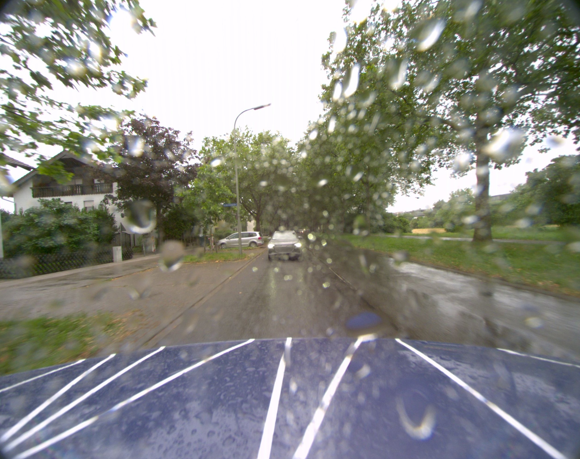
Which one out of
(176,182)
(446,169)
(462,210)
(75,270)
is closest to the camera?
(75,270)

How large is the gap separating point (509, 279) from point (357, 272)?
4.18 meters

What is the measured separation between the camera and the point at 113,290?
6.95 m

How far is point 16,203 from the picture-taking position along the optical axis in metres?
21.7

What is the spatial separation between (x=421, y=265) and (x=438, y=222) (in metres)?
86.5

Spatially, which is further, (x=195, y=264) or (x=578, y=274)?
(x=195, y=264)

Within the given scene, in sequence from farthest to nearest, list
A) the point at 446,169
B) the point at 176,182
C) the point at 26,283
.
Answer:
the point at 176,182
the point at 446,169
the point at 26,283

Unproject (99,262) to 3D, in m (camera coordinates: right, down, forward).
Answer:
(-11.17, 1.92, 12.38)

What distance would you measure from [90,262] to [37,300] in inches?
308

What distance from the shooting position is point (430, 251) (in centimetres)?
1148

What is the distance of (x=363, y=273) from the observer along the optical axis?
8.03 metres

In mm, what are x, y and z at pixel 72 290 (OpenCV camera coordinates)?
(-7080, 1990, 6852)

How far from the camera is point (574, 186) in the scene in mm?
18278

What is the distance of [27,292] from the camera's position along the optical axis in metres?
6.78

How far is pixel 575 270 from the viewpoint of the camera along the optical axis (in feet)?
19.0

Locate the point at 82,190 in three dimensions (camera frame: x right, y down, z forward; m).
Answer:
(-21.24, -3.91, 21.63)

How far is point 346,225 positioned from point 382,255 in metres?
51.6

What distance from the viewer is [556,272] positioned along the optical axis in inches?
224

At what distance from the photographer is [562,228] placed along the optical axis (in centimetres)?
1997

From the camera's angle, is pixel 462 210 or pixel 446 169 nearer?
pixel 446 169

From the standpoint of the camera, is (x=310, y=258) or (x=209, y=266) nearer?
(x=209, y=266)

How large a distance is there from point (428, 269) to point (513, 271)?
2.40 meters

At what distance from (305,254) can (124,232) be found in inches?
765
